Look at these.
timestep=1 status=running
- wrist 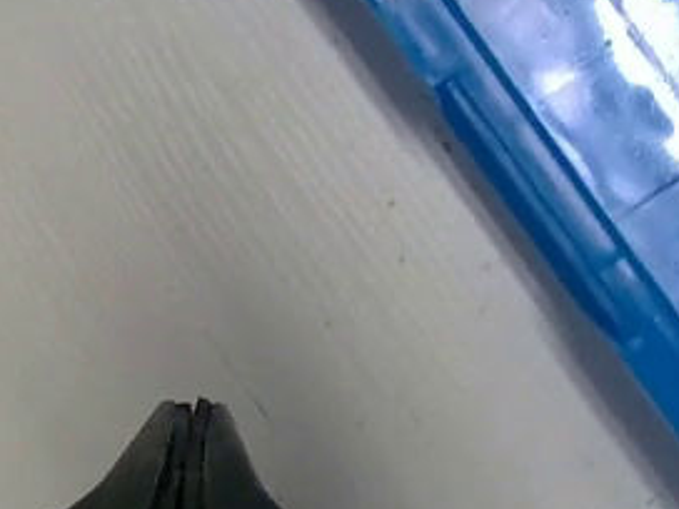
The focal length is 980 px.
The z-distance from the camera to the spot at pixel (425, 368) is 297 millimeters.
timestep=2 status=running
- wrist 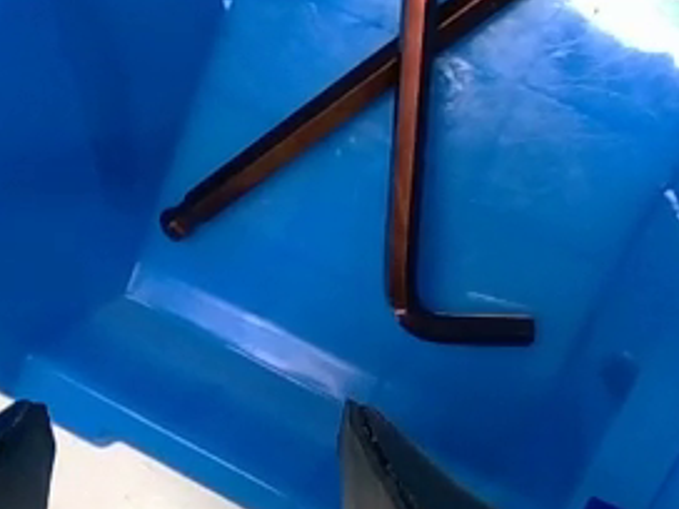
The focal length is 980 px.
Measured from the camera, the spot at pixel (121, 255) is 281 millimeters away.
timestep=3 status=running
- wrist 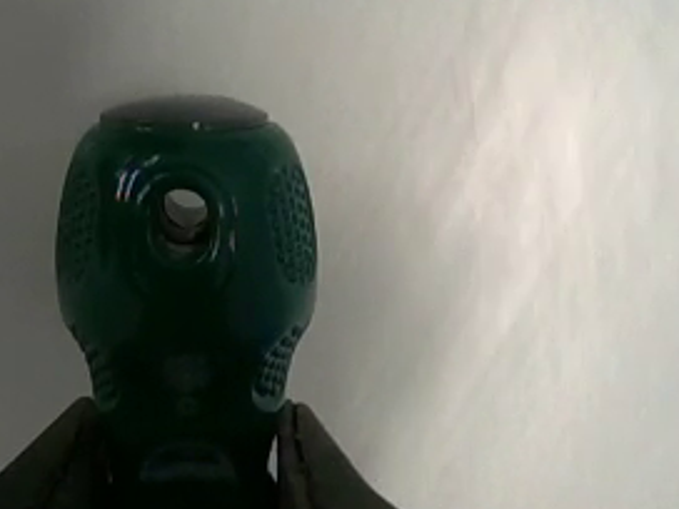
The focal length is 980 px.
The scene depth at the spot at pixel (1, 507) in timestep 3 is 95 millimeters.
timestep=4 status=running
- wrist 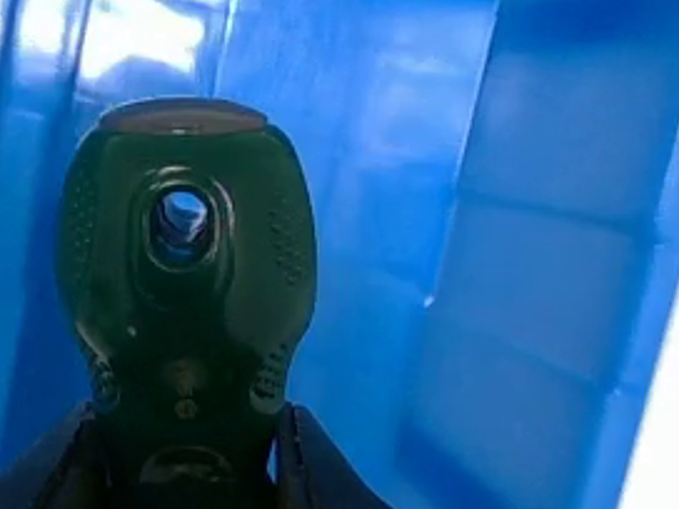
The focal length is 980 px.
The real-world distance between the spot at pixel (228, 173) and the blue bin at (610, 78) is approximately 157 millimeters.
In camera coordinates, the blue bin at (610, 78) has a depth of 250 millimeters.
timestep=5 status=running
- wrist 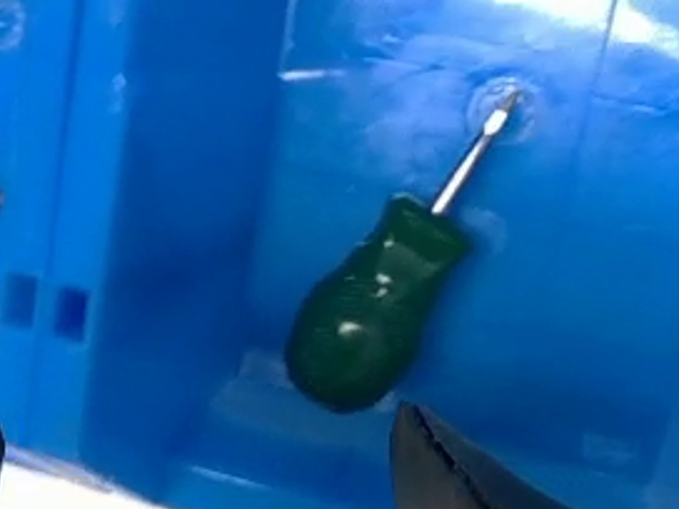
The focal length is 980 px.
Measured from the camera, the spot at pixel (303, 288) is 288 millimeters away.
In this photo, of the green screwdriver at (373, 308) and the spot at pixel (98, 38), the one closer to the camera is the spot at pixel (98, 38).
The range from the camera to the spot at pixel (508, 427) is 285 millimeters.
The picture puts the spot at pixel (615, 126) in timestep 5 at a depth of 266 millimeters.
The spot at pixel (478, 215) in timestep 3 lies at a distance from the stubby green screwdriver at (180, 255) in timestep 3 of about 59 millimeters.
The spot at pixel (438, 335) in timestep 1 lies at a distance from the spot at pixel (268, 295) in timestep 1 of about 52 millimeters.
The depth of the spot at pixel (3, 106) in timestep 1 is 301 millimeters.
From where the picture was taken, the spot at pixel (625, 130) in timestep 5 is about 266 millimeters away.
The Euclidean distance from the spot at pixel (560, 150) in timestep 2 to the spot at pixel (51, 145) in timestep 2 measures 127 millimeters.
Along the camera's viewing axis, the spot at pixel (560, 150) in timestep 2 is 258 millimeters out.
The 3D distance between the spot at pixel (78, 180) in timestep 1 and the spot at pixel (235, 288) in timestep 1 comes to 60 millimeters.
